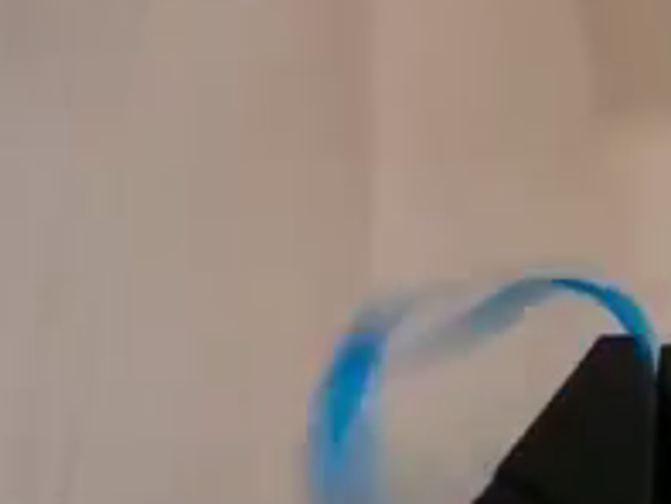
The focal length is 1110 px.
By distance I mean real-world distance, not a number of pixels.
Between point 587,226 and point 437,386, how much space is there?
0.044 meters

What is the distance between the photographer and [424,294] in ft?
0.655

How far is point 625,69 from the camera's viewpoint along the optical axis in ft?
0.745

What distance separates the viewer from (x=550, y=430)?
83 millimetres

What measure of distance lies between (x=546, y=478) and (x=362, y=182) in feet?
0.458

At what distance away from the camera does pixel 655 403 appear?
8.8 centimetres

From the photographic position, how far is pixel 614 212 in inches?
8.25

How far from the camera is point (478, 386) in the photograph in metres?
0.191

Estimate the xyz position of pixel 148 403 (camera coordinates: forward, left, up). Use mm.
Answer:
(189, 29, -24)

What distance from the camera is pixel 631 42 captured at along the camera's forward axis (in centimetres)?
23.1

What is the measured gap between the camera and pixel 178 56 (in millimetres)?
224

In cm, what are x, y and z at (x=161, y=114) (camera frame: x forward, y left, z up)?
(21.7, 3.2, 2.6)

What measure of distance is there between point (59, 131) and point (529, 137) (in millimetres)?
89

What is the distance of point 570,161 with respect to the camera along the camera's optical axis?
215mm

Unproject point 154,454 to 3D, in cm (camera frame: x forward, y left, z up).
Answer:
(18.5, 2.7, -3.2)

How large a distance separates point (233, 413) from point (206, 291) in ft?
0.076
